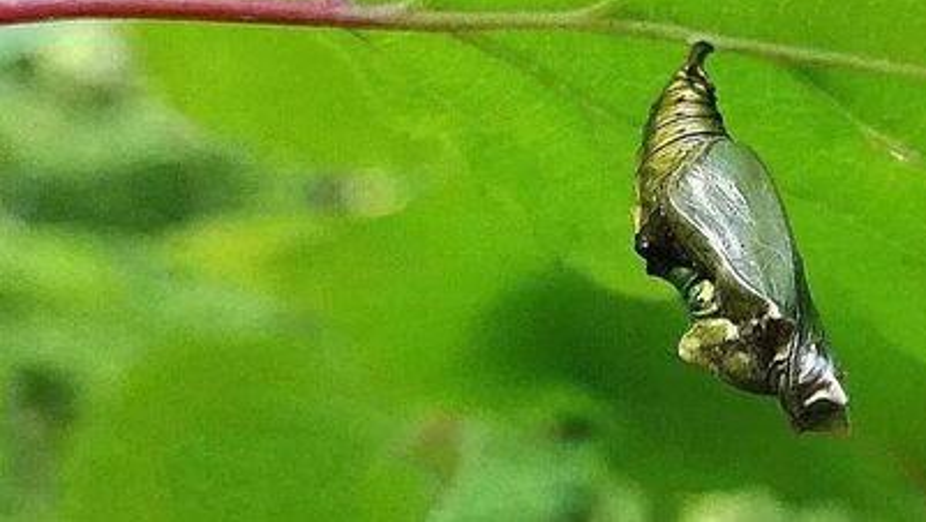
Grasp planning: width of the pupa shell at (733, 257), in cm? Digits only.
0.7
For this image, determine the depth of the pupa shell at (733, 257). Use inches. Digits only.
7.1
